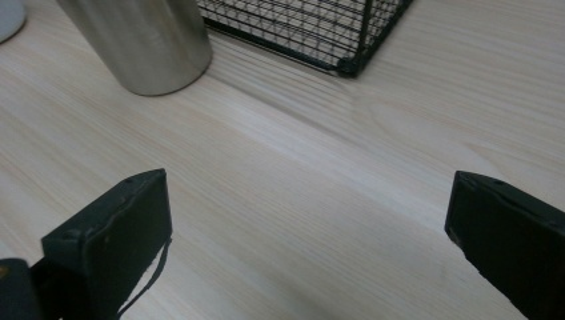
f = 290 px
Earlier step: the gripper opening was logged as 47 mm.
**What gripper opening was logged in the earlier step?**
47 mm

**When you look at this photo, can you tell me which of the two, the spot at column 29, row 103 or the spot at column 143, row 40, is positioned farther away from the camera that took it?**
I'd go with the spot at column 29, row 103.

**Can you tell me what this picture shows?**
Two dark gripper fingers are held open over a pale wood-grain surface, with a metal container and a black wire basket near the top edge.

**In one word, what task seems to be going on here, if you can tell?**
Unclear

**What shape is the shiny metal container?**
It is round like a cylinder, narrowing slightly toward its base.

